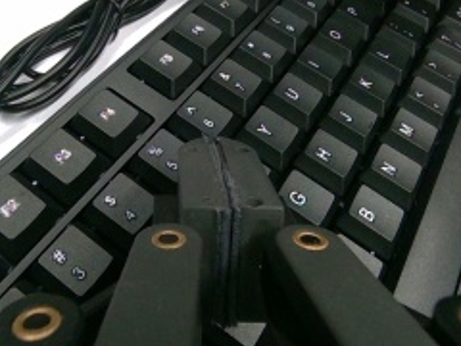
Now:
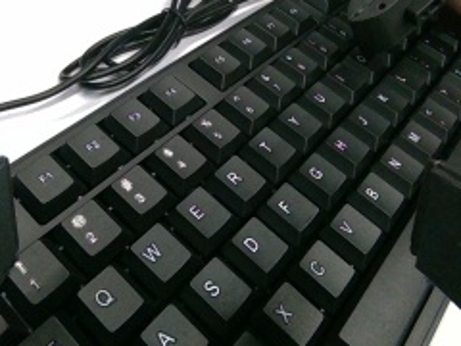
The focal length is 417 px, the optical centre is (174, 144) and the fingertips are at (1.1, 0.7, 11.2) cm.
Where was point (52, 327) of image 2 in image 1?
out of view
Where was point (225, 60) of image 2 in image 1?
[173, 59]
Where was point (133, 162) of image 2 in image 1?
[64, 221]
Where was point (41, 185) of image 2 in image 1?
out of view
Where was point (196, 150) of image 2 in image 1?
[147, 191]
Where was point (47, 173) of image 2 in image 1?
out of view
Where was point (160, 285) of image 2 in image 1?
out of view
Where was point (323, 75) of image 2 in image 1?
[294, 63]
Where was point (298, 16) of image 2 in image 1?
out of view
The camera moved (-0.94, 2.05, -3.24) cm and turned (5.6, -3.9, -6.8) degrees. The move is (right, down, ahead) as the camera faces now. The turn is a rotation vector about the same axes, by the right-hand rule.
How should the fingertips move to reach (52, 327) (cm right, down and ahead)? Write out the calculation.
Same point in image 1: out of view, so can't triangulate
Depth ≈ 10.3 cm
Right of the camera = (x - centre x) × depth / focal length = (52 - 174) × 10.3 / 417 = -3.0 cm
Down from the camera = (y - centre y) × depth / focal length = (327 - 144) × 10.3 / 417 = 4.5 cm
Offset = (right, down, depth) - fingertips = (-3.0, 4.5, 10.3) - (1.1, 0.7, 11.2) = (-4.1, 3.8, -0.9) cm
Would the fingertips close on that exact spot? no
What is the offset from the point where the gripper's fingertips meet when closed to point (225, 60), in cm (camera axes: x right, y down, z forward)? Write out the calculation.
Same point in image 1: (173, 59)
Lens distortion: small
With the camera's turn undone = (173, 59) rotated by (-5.6, 3.9, 6.8) degrees = (209, 103)
Disparity in y = 103 - 60 = 43 px
Pixels from centre = 103 - 144 = -41 px
Depth = (focal length × move down - pixels from centre × move ahead) / disparity = (417 × 2.05 - (-41) × (-3.24)) / 43 = (854.85 - 132.84) / 43 = 722.01 / 43 = 16.8 cm
Right of the camera = (x - centre x) × depth / focal length = (225 - 174) × 16.8 / 417 = 2.1 cm
Down from the camera = (y - centre y) × depth / focal length = (60 - 144) × 16.8 / 417 = -3.4 cm
Offset = (right, down, depth) - fingertips = (2.1, -3.4, 16.8) - (1.1, 0.7, 11.2) = (1.0, -4.1, 5.6) cm
Would the fingertips close on that exact spot? no
